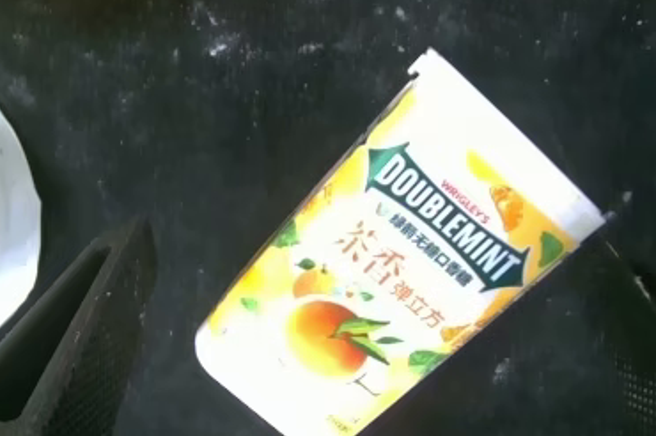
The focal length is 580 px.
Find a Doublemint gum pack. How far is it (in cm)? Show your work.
Location: (389, 275)
Edge pixels: (251, 407), (519, 132)
Size in the image = √((519 - 251)² + (407 - 132)²) = 384 px
Actual size ≈ 7.9 cm
Distance = focal length × actual size / size in the image = 580 × 7.9 / 384 = 11.9 cm
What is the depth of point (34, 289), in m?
0.175
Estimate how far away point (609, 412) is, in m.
0.155
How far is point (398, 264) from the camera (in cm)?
10.8
